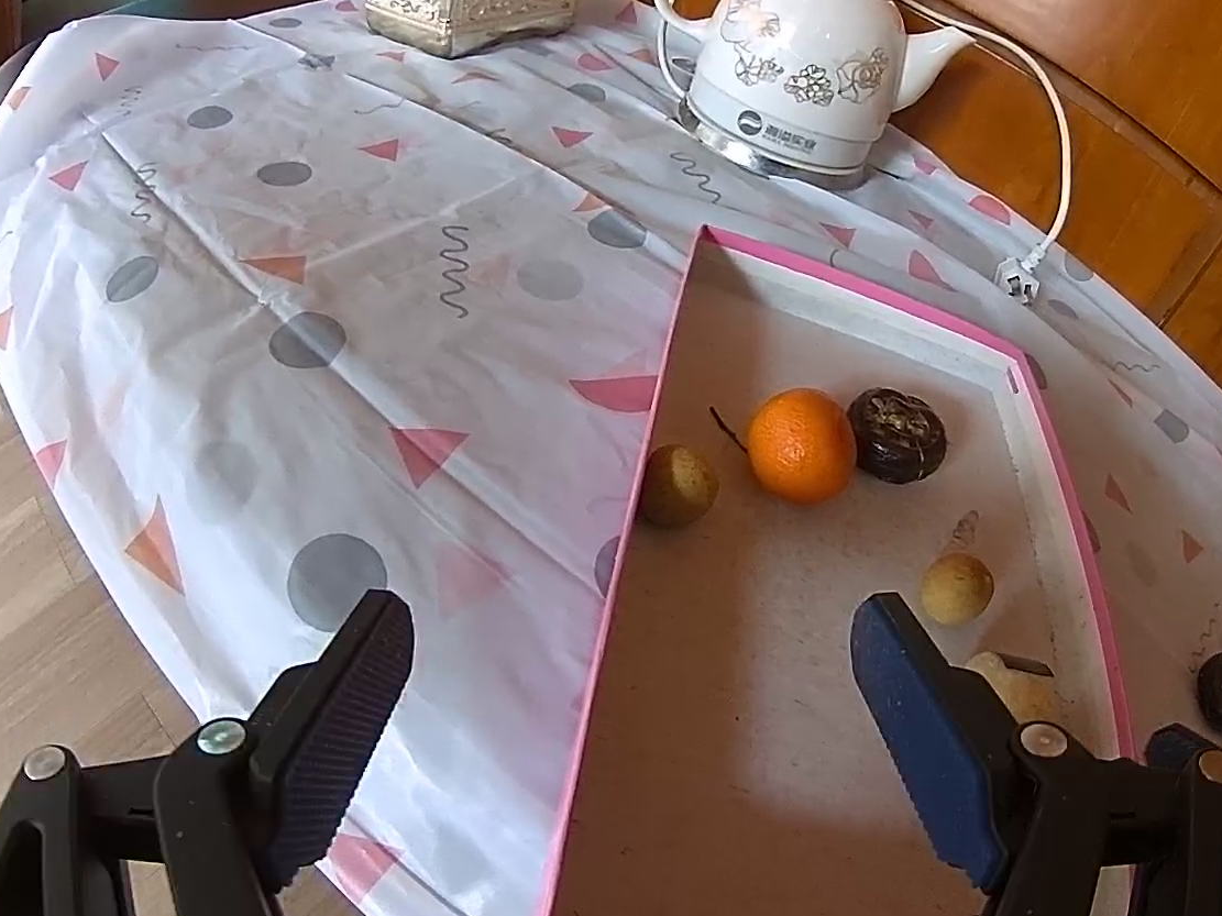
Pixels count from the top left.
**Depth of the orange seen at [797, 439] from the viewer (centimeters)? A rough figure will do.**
around 22 cm

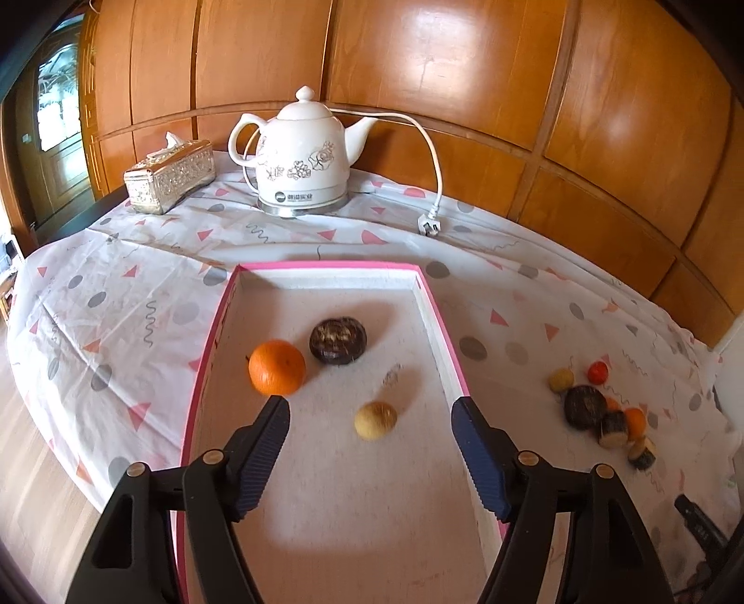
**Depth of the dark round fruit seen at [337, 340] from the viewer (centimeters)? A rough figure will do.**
around 21 cm

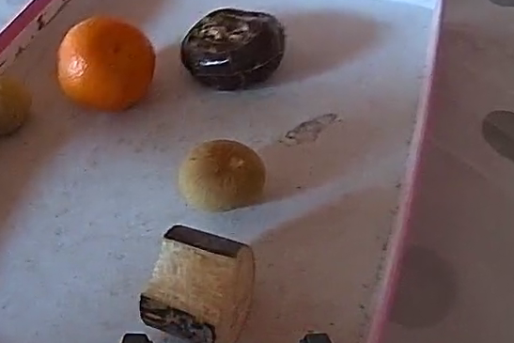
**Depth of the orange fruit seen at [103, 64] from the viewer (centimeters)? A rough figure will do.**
around 22 cm

